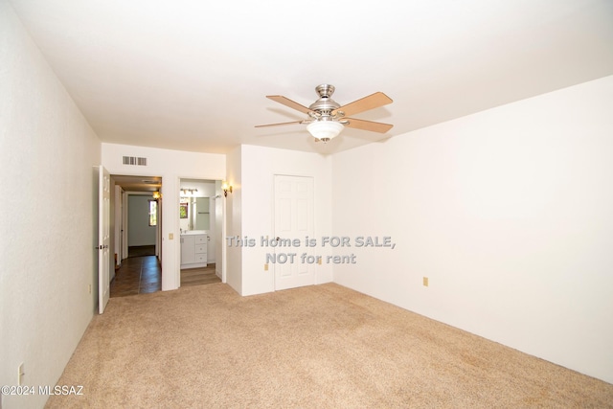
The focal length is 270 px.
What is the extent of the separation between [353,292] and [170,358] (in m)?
3.02

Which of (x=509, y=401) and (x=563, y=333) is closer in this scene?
(x=509, y=401)

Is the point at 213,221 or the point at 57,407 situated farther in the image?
the point at 213,221

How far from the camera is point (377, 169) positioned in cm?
445

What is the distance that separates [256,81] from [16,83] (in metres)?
1.52

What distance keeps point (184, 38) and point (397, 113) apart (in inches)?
89.8

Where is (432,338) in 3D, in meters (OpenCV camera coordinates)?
(1.40, 1.49, 3.02)

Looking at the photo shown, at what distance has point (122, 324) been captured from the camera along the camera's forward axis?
11.2 ft

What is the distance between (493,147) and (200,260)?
21.7 feet

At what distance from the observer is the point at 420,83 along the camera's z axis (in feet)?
7.88

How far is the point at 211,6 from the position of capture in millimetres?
1483

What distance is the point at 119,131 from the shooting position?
385 cm

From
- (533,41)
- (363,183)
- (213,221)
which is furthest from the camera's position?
(213,221)

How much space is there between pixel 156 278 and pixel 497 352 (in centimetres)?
617

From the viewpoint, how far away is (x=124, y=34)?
1.73 metres

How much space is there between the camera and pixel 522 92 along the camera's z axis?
101 inches

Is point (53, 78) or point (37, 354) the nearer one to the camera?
point (37, 354)

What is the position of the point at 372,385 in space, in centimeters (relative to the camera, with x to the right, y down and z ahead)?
(54, 148, 222)

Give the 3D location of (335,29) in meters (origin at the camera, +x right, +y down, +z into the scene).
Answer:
(0.18, -1.08, 1.68)

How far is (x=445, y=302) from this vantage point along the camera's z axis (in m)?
3.42

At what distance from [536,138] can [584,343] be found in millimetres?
1890

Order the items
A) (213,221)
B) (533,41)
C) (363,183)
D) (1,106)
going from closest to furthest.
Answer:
(1,106) → (533,41) → (363,183) → (213,221)

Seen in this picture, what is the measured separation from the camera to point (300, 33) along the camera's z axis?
171 centimetres
